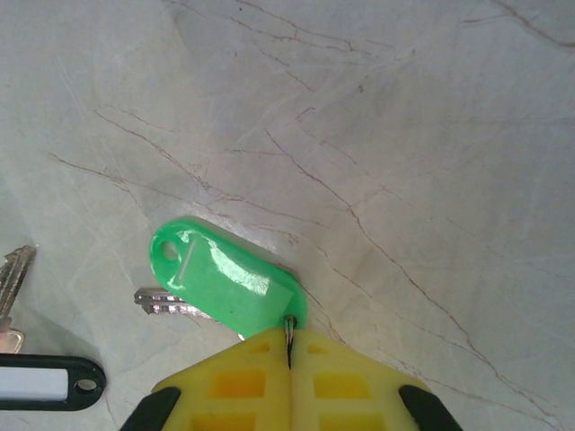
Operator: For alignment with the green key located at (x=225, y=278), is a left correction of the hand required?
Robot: Yes
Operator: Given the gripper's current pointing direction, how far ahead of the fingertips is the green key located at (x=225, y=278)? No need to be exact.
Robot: About 1 cm
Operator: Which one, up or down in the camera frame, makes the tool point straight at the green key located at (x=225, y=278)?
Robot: Up
